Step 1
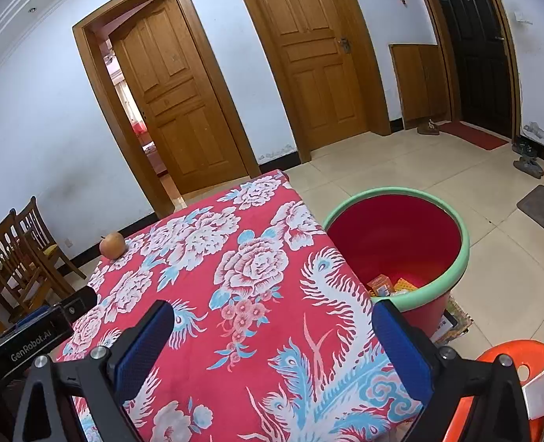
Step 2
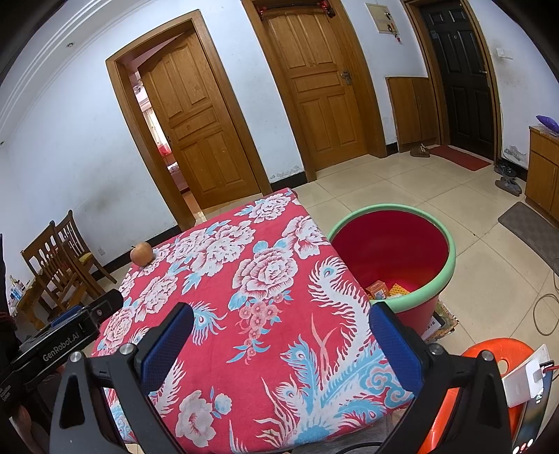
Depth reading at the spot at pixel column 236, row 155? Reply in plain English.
The spot at pixel column 236, row 155 is at a depth of 1.96 metres.
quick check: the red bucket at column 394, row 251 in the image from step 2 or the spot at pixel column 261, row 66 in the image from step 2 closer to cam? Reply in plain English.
Weighing the red bucket at column 394, row 251 in the image from step 2 against the spot at pixel column 261, row 66 in the image from step 2 for camera distance, the nearer is the red bucket at column 394, row 251 in the image from step 2.
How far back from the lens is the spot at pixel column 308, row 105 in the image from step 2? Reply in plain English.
The distance between the lens and the spot at pixel column 308, row 105 in the image from step 2 is 1.81 metres.
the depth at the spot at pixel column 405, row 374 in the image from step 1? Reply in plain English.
Judging by eye, the spot at pixel column 405, row 374 in the image from step 1 is 0.07 metres from the camera.
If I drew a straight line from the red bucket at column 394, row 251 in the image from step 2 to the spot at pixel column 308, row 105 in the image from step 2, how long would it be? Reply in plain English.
The straight-line distance between the red bucket at column 394, row 251 in the image from step 2 and the spot at pixel column 308, row 105 in the image from step 2 is 1.94 metres.
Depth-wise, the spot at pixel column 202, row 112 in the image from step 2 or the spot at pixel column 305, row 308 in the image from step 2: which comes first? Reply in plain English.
Of the spot at pixel column 202, row 112 in the image from step 2 and the spot at pixel column 305, row 308 in the image from step 2, nearest the camera position is the spot at pixel column 305, row 308 in the image from step 2.
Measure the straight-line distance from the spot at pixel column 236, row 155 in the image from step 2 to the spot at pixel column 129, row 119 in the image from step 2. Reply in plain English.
The 3D distance between the spot at pixel column 236, row 155 in the image from step 2 and the spot at pixel column 129, row 119 in the image from step 2 comes to 1.13 metres.
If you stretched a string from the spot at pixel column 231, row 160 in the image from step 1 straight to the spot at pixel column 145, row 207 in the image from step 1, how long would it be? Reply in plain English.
Taking depth into account, the spot at pixel column 231, row 160 in the image from step 1 and the spot at pixel column 145, row 207 in the image from step 1 are 0.88 metres apart.
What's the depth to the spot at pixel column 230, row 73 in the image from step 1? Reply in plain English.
The camera sees the spot at pixel column 230, row 73 in the image from step 1 at a depth of 1.56 metres.
